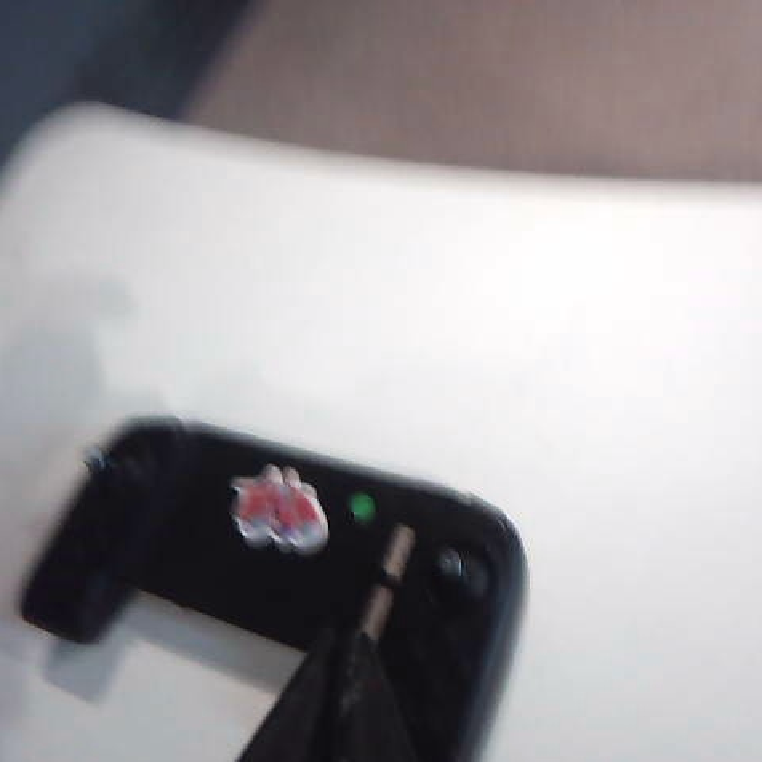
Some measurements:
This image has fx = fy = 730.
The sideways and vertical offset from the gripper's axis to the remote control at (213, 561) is 8.4 cm to the left and 15.5 cm down.
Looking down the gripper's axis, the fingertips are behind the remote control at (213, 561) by 17.0 cm.
